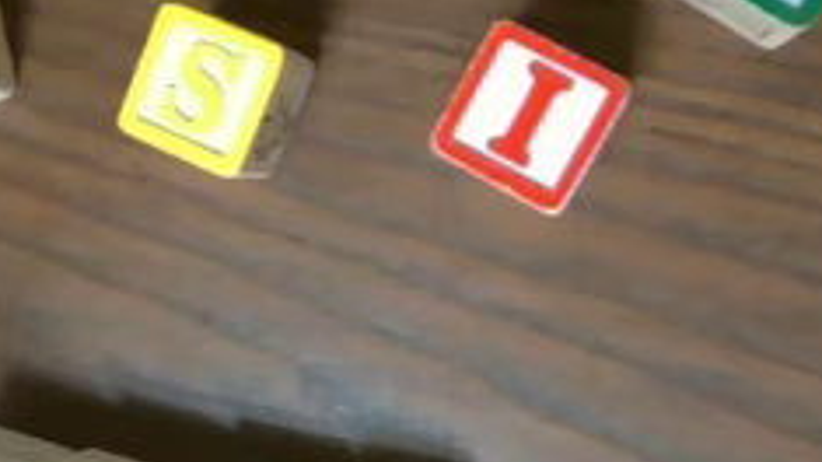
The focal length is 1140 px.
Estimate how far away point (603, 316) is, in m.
0.250
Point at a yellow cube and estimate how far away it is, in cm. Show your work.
Position in the image: (215, 96)
Edges: (188, 163), (241, 30)
Size in pixels = sqrt((241 - 188)^2 + (163 - 30)^2) = 143 px
Actual size ≈ 3.0 cm
Depth = focal length * actual size / size in pixels = 1140 * 3.0 / 143 = 23.9 cm
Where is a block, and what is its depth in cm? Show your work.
Position in the image: (533, 110)
Edges: (462, 78), (597, 153)
Size in pixels = sqrt((597 - 462)^2 + (153 - 78)^2) = 154 px
Actual size ≈ 3.0 cm
Depth = focal length * actual size / size in pixels = 1140 * 3.0 / 154 = 22.2 cm
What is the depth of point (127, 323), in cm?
28.2
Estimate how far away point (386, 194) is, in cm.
26.3
